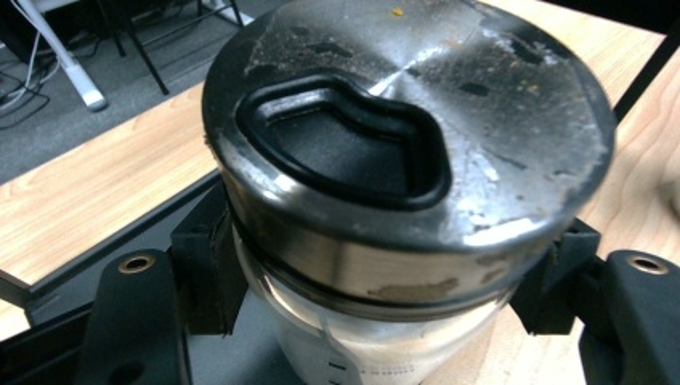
Q1. Which has the larger distance to the camera, pixel [119, 44] or the worn metal lid at [400, 137]?
A1. Pixel [119, 44], it's more distant.

Q2. camera to pixel [154, 63] distance pls
A2. I'd say 1.817 meters.

Q3. camera to pixel [464, 369] distance pls
A3. Depth: 0.168 meters.

Q4. The worn metal lid at [400, 137] to pixel [568, 21], how far?
A4. Around 0.448 meters.

Q5. How far is pixel [453, 103] from where the picture was taken?
A5. The depth is 0.062 meters.

Q6. distance camera pixel [568, 21]
A6. I'd say 0.387 meters.

